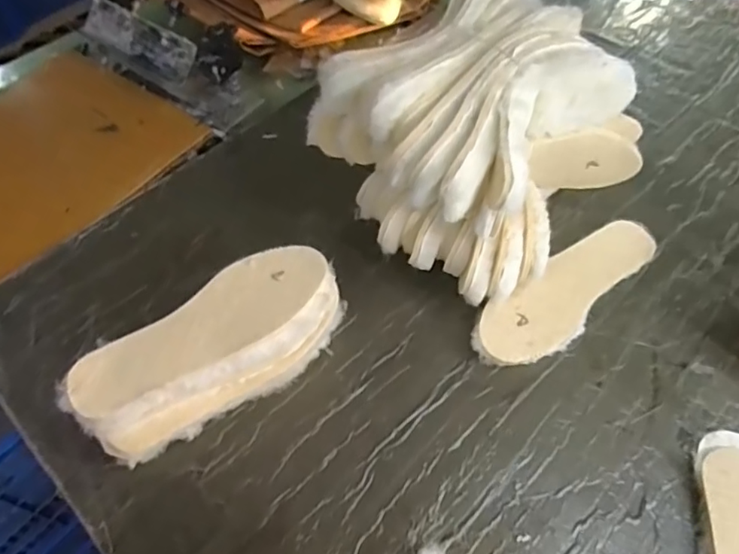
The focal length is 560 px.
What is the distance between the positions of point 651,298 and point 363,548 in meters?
0.418

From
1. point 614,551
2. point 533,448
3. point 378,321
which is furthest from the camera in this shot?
point 378,321

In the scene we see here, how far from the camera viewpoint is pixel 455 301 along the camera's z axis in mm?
636

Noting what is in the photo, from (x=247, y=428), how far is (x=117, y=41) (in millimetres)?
642

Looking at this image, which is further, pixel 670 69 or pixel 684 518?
pixel 670 69

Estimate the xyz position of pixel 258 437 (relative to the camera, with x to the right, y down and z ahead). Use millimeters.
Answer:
(-110, 160, 556)

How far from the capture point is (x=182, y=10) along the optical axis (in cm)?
76.8

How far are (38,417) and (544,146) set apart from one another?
579mm

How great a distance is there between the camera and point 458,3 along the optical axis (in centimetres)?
54.1

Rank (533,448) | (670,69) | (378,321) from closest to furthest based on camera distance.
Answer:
(533,448) → (378,321) → (670,69)

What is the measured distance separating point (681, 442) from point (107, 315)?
2.036 ft

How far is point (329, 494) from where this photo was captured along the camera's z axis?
52.2 centimetres

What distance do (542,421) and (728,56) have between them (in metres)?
0.679

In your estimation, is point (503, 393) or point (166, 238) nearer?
point (503, 393)

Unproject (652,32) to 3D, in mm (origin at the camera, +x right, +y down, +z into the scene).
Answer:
(452, -389, 890)

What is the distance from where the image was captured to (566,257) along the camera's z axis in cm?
64.6

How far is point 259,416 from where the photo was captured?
56.7cm

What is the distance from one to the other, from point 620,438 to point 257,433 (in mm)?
361

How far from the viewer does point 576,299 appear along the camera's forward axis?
61.9 cm

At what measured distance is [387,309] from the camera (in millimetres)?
635

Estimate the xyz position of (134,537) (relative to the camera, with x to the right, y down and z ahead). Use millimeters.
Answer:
(-211, 233, 500)

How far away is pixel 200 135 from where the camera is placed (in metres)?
0.780
